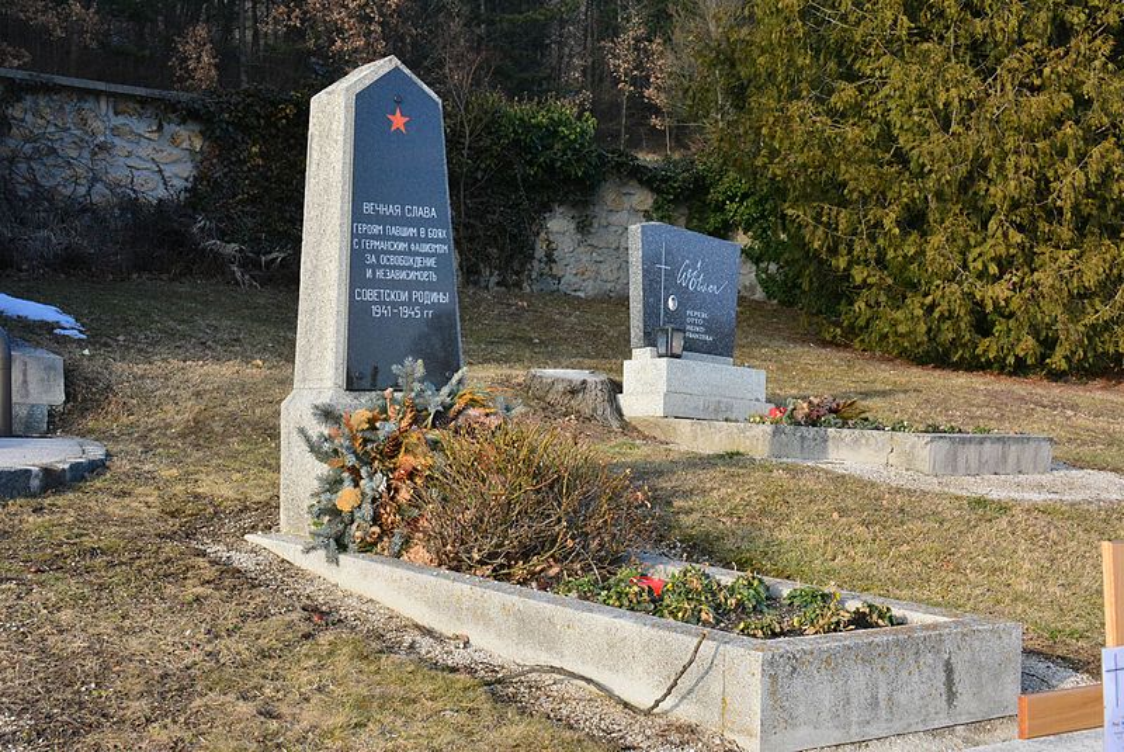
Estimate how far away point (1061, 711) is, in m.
2.33
